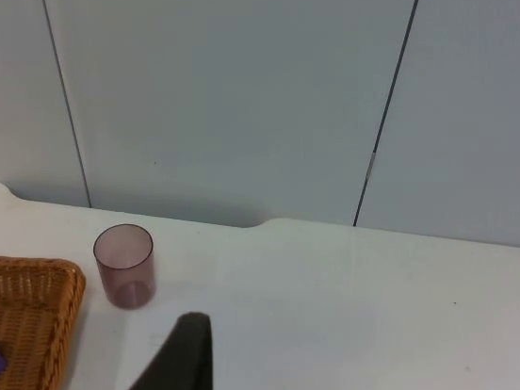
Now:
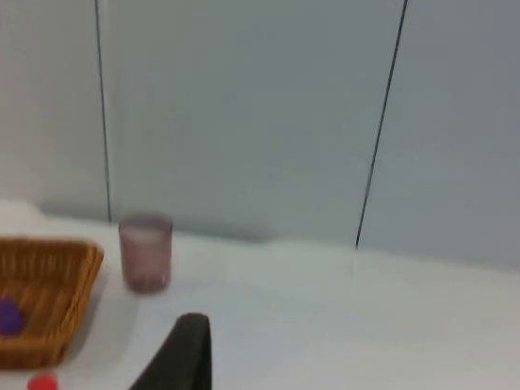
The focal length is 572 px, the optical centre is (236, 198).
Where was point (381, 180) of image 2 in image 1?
[384, 165]
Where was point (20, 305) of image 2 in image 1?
[0, 336]
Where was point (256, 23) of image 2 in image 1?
[240, 5]
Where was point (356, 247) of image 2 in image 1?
[355, 225]
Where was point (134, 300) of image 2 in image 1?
[121, 314]
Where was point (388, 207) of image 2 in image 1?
[391, 190]
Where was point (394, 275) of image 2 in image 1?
[394, 262]
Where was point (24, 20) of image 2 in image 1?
out of view
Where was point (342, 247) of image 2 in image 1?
[341, 226]
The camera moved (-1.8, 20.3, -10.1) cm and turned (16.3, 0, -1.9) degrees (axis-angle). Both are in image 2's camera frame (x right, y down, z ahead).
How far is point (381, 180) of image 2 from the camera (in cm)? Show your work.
In image 1: (384, 165)
Lens distortion: small
Corrected for the turn = (384, 165) rotated by (-16.3, 0, 1.9) degrees = (386, 335)
Parallax in y = 335 - 180 = 155 px
Pixels from centre = 335 - 198 = 137 px
Depth = (focal length * move down - pixels from centre * move ahead) / parallax = (572 * 20.3 - 137 * (-10.1)) / 155 = (11611.6 - (-1383.7)) / 155 = 12995.3 / 155 = 83.8 cm
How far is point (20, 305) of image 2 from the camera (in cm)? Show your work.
In image 1: (0, 336)
Lens distortion: small
Corrected for the turn = (0, 336) rotated by (-16.3, 0, 1.9) degrees = (-36, 517)
Parallax in y = 517 - 305 = 212 px
Pixels from centre = 517 - 198 = 319 px
Depth = (focal length * move down - pixels from centre * move ahead) / parallax = (572 * 20.3 - 319 * (-10.1)) / 212 = (11611.6 - (-3221.9)) / 212 = 14833.5 / 212 = 70.0 cm
